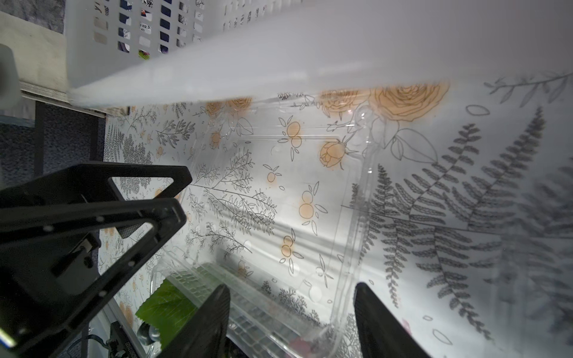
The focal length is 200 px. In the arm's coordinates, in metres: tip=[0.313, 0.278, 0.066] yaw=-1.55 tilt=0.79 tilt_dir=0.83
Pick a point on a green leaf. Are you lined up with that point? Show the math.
Green leaf: pixel (168, 308)
Spot straight below the gripper: (336, 262)
Offset right in the picture ≈ -0.112 m
Offset up in the picture ≈ -0.040 m
Picture right, in the arm's axes = (cos(yaw), sin(yaw)) = (cos(-1.55), sin(-1.55)) = (0.021, -1.000)
Picture up, in the arm's axes = (-sin(yaw), cos(yaw)) = (1.000, 0.021)
Move = offset right · picture right + offset up · picture up = -0.112 · (0.021, -1.000) + (-0.040) · (1.000, 0.021) = (-0.042, 0.111) m
Target = tip + move = (0.313, 0.278) + (-0.042, 0.111) = (0.271, 0.389) m
Length of the move = √((-0.042)² + 0.111²) = 0.119 m
Lined up (within 0.02 m)? 0.119 ≥ 0.02, so no
